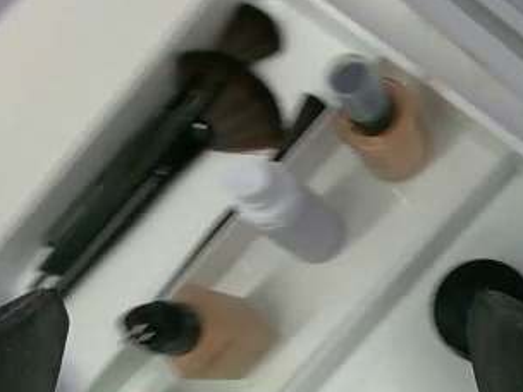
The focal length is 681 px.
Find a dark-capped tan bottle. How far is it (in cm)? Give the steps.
Position in the image: (208, 332)
Edges: (176, 364), (222, 295)
Size in the image = sqrt((222 - 176)^2 + (364 - 295)^2) = 83 px
True size: about 3.8 cm
Depth = focal length * true size / size in the image = 681 * 3.8 / 83 = 31.2 cm
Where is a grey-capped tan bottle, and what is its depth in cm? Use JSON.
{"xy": [387, 136], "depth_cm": 30.0}
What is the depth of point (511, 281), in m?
0.289
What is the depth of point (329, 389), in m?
0.337
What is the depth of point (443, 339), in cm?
29.6
